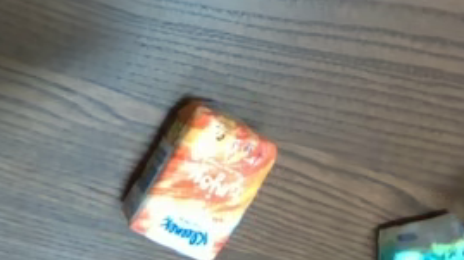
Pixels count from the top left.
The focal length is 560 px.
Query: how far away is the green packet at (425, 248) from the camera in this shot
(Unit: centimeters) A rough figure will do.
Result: 33 cm or so.
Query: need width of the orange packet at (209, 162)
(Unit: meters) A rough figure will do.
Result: Roughly 0.06 m.
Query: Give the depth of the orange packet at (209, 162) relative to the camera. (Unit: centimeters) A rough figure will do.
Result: Roughly 28 cm from the viewpoint.
